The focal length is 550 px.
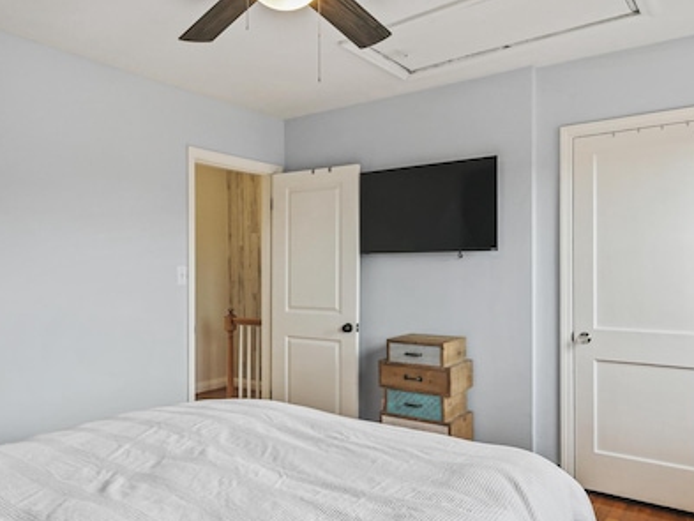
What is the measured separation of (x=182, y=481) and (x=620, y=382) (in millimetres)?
2471

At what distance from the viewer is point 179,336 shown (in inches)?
139

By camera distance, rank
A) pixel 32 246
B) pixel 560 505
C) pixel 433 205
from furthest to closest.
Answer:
pixel 433 205 → pixel 32 246 → pixel 560 505

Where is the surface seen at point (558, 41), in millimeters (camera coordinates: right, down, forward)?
(1113, -1149, 2920)

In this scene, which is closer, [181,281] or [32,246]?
[32,246]

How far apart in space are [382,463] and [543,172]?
2259 millimetres

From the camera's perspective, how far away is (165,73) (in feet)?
10.9

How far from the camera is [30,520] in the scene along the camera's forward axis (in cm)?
129

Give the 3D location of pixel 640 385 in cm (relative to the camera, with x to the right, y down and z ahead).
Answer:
(158, 68, 296)

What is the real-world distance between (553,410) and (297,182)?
91.7 inches

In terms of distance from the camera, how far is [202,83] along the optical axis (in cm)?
351

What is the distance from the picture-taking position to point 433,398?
325cm

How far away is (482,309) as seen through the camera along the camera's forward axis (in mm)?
3435

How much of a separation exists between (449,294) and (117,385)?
210cm

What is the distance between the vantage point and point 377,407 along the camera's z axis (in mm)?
3850

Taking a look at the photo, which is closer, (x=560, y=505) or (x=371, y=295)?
(x=560, y=505)

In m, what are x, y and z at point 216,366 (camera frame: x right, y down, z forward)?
(-1.42, 1.16, 5.92)

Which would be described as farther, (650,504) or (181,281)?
(181,281)

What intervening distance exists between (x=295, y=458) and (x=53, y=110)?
2.35 metres

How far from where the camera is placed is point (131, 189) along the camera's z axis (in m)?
3.29

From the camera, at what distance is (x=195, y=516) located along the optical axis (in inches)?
50.7

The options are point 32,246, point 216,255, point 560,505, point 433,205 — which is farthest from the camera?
point 216,255

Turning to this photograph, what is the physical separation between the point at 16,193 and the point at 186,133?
1167mm
